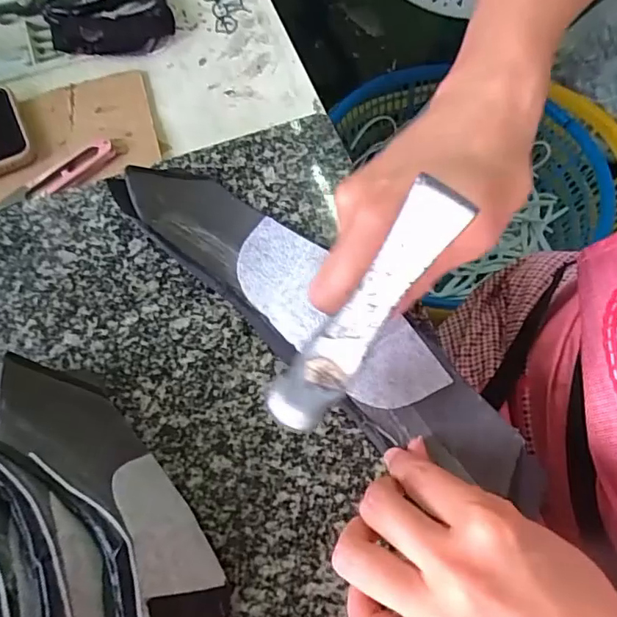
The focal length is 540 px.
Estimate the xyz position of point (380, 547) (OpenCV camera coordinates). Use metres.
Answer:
(0.031, 0.103, 0.232)

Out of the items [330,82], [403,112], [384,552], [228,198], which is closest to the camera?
[384,552]

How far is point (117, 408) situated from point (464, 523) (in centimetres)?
20.5

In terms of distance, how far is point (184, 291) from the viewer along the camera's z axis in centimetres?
34.9

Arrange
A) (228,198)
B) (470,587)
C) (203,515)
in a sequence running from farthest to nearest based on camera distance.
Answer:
(228,198) > (203,515) > (470,587)

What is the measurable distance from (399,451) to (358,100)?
0.875 meters

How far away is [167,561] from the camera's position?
9.48 inches

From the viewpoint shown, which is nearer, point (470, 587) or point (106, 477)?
point (470, 587)

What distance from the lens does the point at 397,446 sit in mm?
306

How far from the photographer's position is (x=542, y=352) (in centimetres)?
42.1

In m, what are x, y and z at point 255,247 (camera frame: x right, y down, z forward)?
(-0.035, -0.040, 0.354)

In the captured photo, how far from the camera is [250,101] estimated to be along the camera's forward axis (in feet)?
1.418

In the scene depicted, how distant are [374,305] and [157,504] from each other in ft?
0.532

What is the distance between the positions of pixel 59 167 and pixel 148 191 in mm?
104

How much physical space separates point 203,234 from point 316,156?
10.2cm

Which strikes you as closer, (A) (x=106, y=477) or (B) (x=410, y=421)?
(A) (x=106, y=477)

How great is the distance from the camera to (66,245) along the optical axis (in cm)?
36.3

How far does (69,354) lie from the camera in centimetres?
33.3

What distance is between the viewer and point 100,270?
0.356 metres

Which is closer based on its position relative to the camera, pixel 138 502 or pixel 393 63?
pixel 138 502

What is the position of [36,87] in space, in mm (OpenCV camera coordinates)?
(-224, -182, 441)

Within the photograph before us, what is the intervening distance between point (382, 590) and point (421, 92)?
101.5 cm

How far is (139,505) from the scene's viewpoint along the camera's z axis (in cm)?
25.9
